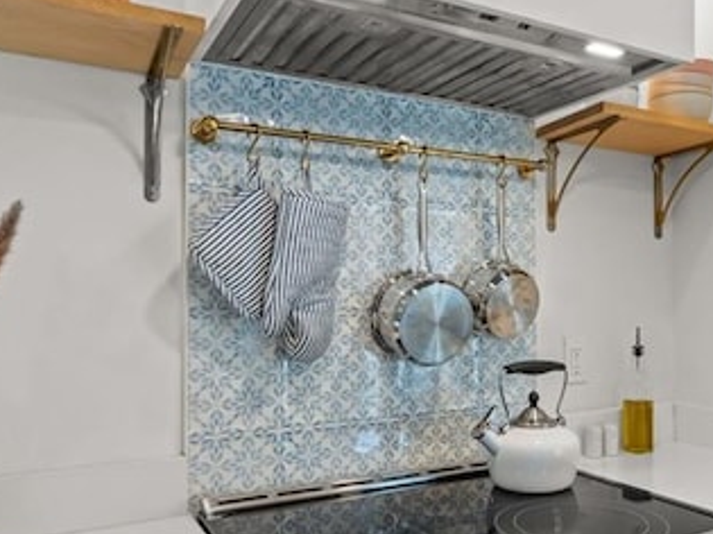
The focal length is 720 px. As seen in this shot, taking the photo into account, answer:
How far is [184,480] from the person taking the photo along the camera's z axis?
132 cm

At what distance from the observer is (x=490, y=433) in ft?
4.58

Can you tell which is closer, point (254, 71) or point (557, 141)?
point (254, 71)

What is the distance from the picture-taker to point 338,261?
1327mm

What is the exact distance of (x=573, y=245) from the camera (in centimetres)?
170

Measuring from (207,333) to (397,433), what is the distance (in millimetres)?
427

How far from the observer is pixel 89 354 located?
128 centimetres

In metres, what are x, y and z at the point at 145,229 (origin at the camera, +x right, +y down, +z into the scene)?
(-0.35, -0.06, 1.32)

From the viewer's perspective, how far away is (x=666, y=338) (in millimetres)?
1816

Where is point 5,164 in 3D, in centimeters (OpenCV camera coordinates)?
(-53, -16, 125)

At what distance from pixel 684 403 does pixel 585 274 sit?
1.49 feet

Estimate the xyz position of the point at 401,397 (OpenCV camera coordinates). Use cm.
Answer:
(10, 27, 149)

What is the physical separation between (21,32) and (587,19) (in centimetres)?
85

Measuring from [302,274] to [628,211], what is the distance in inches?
37.3

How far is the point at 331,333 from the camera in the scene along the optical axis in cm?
137

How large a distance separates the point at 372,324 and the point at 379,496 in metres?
0.33

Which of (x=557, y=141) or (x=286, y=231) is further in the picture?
(x=557, y=141)

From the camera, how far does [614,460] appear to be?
1611 millimetres

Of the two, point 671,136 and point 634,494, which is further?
point 671,136

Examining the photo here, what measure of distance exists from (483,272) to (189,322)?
1.99 feet

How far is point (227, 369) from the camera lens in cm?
135
